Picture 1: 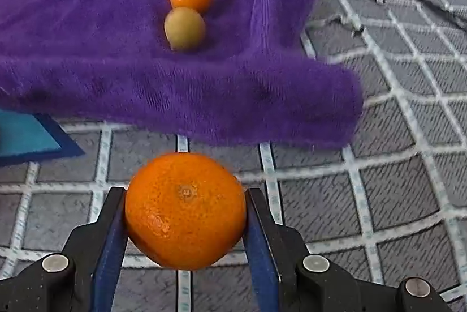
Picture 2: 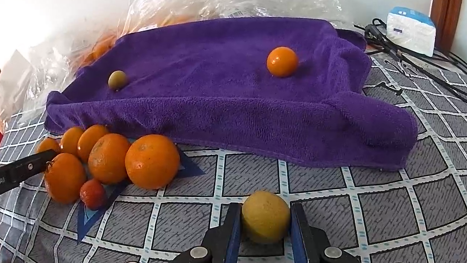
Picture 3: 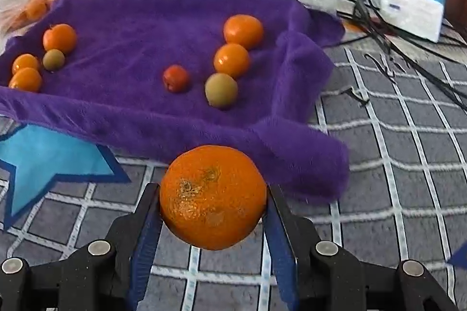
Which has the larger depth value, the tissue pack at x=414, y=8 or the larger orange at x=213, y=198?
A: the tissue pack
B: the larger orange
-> A: the tissue pack
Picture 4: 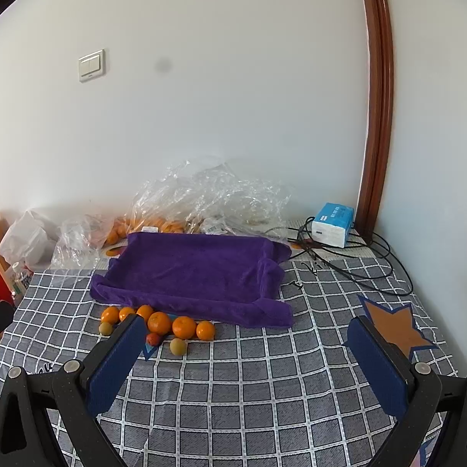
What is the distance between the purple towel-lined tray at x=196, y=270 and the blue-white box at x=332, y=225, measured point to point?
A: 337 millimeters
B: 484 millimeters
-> A: 337 millimeters
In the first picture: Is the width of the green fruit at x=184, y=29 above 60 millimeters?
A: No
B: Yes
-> A: No
